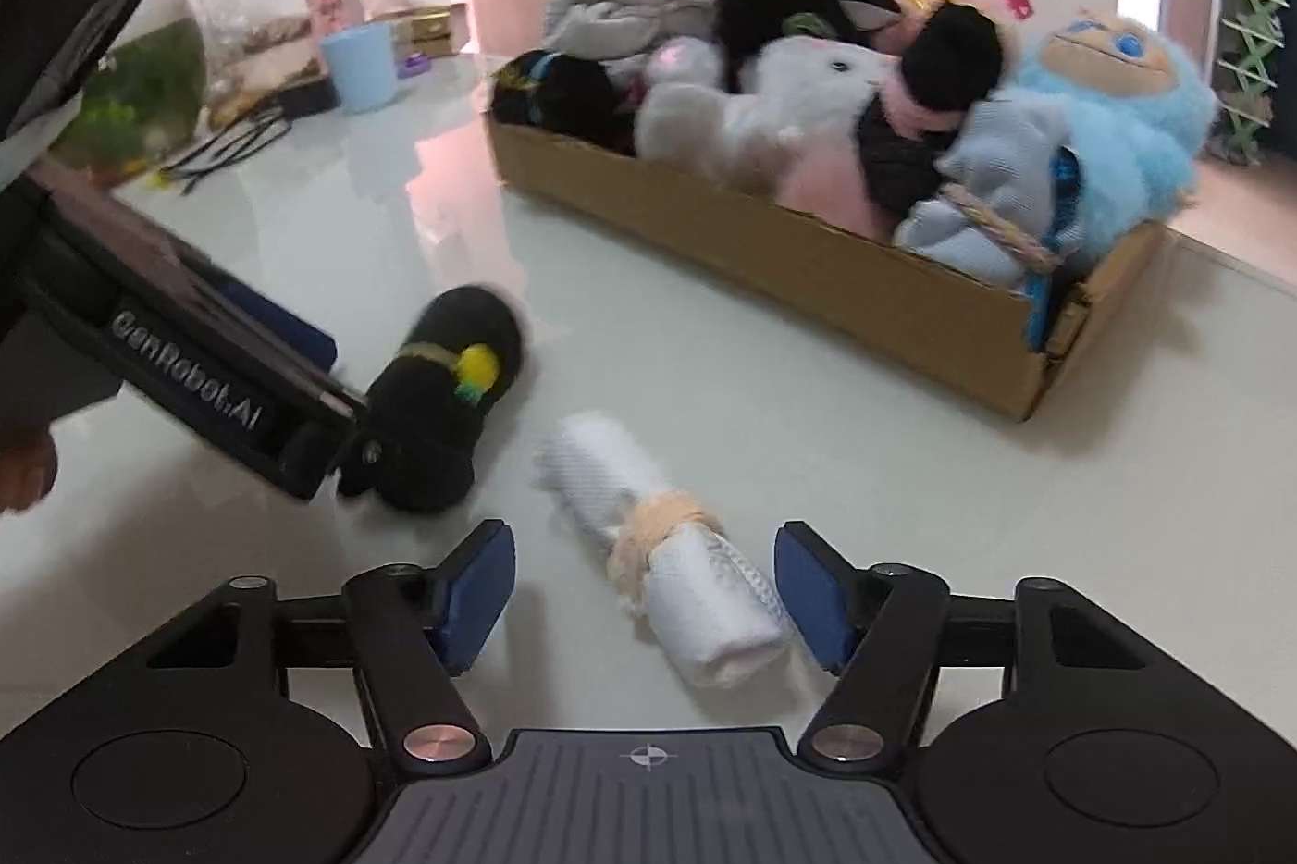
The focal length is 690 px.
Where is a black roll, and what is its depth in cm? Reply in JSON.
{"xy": [447, 400], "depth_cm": 19.2}
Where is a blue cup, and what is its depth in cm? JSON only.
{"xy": [359, 67], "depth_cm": 58.1}
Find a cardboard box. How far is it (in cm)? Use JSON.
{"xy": [835, 279], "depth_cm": 21.9}
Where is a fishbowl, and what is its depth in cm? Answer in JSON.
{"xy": [142, 94], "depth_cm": 59.9}
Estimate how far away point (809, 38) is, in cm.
24.9
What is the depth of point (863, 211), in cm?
21.7
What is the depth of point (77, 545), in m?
0.18
